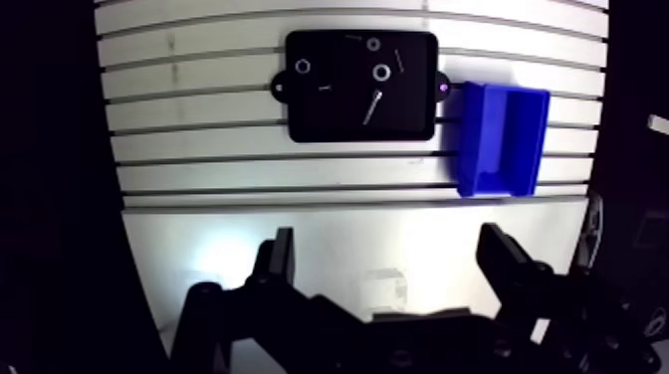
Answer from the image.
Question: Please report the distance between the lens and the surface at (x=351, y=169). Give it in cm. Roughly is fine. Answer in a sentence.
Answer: Along the camera's viewing axis, the surface at (x=351, y=169) is 55 cm out.

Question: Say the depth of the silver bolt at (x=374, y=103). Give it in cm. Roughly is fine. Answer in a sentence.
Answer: The silver bolt at (x=374, y=103) appears at a camera distance of 50 cm.

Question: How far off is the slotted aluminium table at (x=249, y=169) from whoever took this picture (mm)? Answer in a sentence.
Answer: From the viewpoint of this photo, the slotted aluminium table at (x=249, y=169) is 544 mm away.

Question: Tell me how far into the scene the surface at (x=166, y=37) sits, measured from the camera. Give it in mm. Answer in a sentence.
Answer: The surface at (x=166, y=37) lies at roughly 466 mm from the camera.

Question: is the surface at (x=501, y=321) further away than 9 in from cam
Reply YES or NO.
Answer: NO

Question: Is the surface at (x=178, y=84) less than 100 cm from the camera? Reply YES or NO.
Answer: YES

